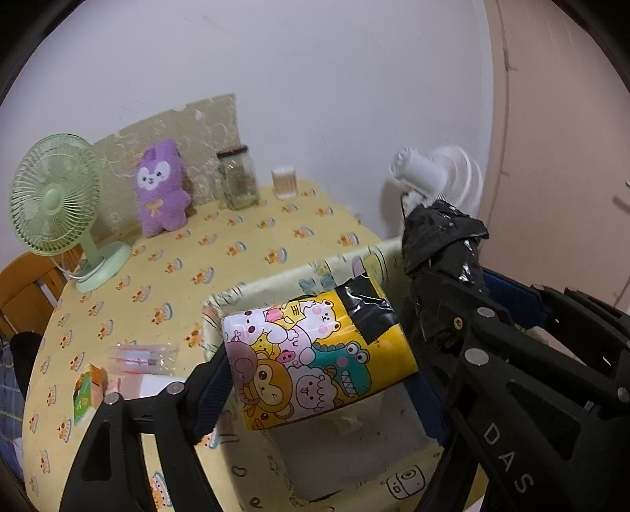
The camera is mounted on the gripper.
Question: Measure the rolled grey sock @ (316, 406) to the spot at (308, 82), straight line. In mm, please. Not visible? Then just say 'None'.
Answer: None

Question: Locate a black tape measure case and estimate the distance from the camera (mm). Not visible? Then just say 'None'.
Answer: None

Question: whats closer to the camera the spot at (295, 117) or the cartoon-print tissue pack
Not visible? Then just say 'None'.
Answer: the cartoon-print tissue pack

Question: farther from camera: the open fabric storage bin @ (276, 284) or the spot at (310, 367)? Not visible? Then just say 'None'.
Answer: the open fabric storage bin @ (276, 284)

